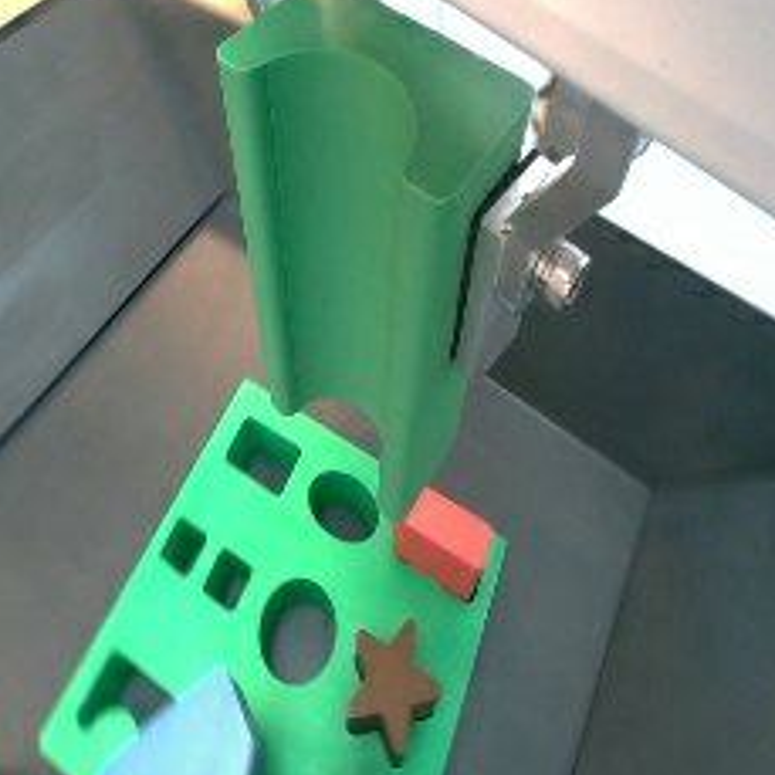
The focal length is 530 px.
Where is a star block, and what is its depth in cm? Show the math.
Location: (387, 692)
Edges: (361, 687), (438, 696)
Span in pixels = sqrt((438 - 361)^2 + (696 - 687)^2) = 78 px
Actual span: about 4.3 cm
Distance = focal length * actual span / span in pixels = 530 * 4.3 / 78 = 29.2 cm
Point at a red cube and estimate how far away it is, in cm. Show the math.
Location: (445, 536)
Edges: (426, 574), (466, 511)
Span in pixels = sqrt((466 - 426)^2 + (574 - 511)^2) = 75 px
Actual span: about 5.0 cm
Distance = focal length * actual span / span in pixels = 530 * 5.0 / 75 = 35.3 cm
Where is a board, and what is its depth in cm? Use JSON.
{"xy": [153, 637], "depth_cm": 35.3}
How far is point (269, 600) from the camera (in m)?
0.368
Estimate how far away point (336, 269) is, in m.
0.155
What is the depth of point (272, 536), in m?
0.383
